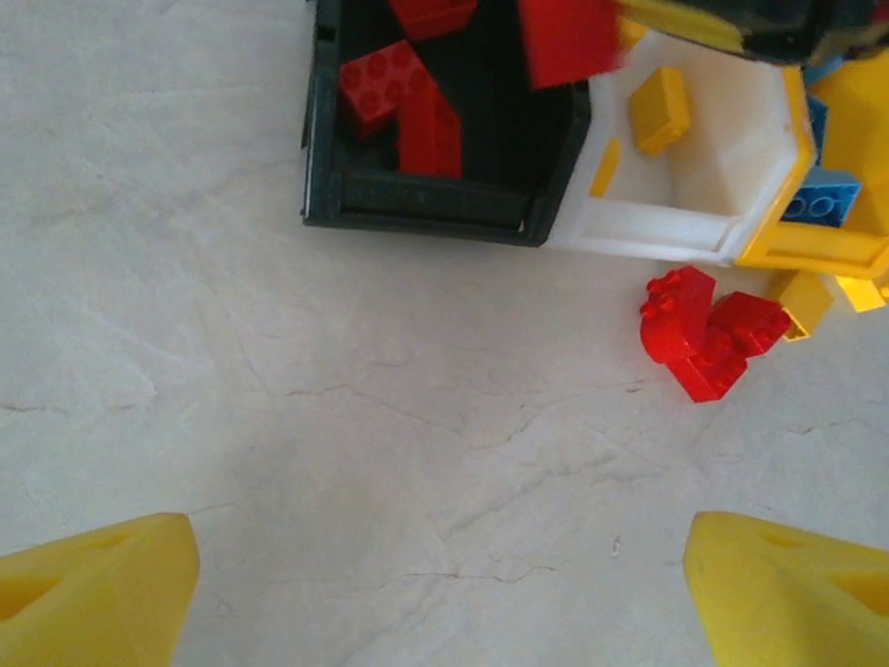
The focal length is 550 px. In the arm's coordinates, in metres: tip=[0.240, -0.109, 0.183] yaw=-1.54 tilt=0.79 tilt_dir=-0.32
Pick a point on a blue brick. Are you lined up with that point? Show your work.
Blue brick: pixel (821, 202)
Where the gripper would land if it went straight down: (317, 511)
Gap right in the image ≈ 0.286 m
Gap up in the image ≈ 0.176 m
Image right, in the arm's axes = (cos(yaw), sin(yaw)) = (cos(-1.54), sin(-1.54)) = (0.031, -1.000)
Image up, in the arm's axes = (-sin(yaw), cos(yaw)) = (1.000, 0.031)
Move = gap right × image right + gap up × image up = 0.286 × (0.031, -1.000) + 0.176 × (1.000, 0.031) = (0.185, -0.281) m
Goal = tip + move = (0.240, -0.109) + (0.185, -0.281) = (0.425, -0.390) m
Length of the move = √(0.185² + (-0.281)²) = 0.336 m
Lined up (within 0.02 m)? 0.336 ≥ 0.02, so no
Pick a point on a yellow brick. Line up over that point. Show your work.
Yellow brick: pixel (661, 109)
Where the gripper would land if it went straight down: (317, 511)
Gap right in the image ≈ 0.189 m
Gap up in the image ≈ 0.231 m
Image right, in the arm's axes = (cos(yaw), sin(yaw)) = (cos(-1.54), sin(-1.54)) = (0.031, -1.000)
Image up, in the arm's axes = (-sin(yaw), cos(yaw)) = (1.000, 0.031)
Move = gap right × image right + gap up × image up = 0.189 × (0.031, -1.000) + 0.231 × (1.000, 0.031) = (0.237, -0.182) m
Goal = tip + move = (0.240, -0.109) + (0.237, -0.182) = (0.477, -0.291) m
Length of the move = √(0.237² + (-0.182)²) = 0.299 m
Already lined up (within 0.02 m)? 0.299 ≥ 0.02, so no
